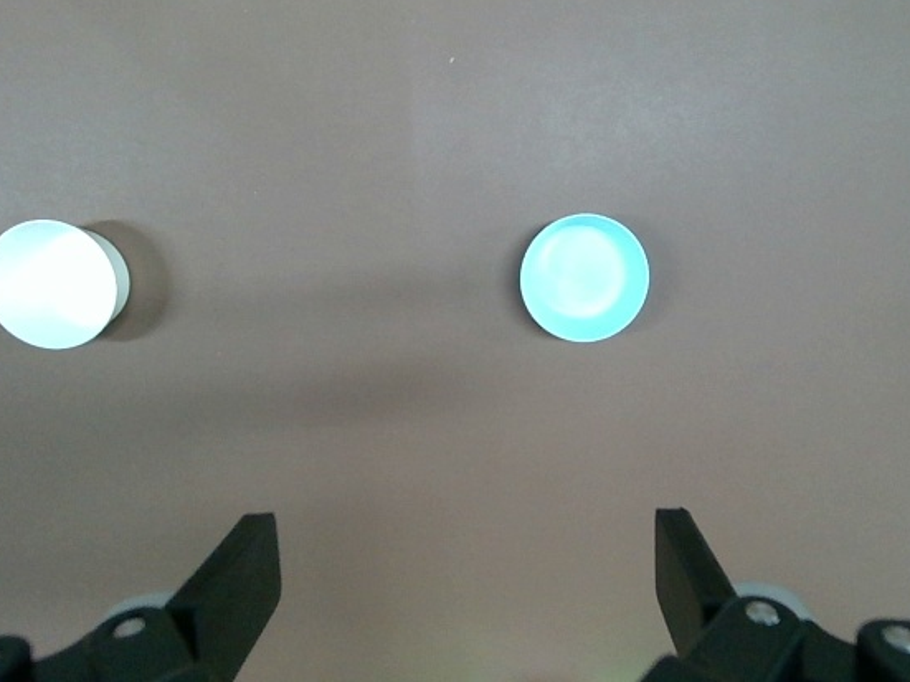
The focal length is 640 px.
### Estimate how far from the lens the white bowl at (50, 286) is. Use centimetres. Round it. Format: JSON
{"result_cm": 60}

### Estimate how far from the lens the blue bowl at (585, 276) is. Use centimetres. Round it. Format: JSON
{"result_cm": 62}

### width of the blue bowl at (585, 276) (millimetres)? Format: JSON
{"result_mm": 123}

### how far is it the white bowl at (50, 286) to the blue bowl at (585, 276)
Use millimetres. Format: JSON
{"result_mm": 507}

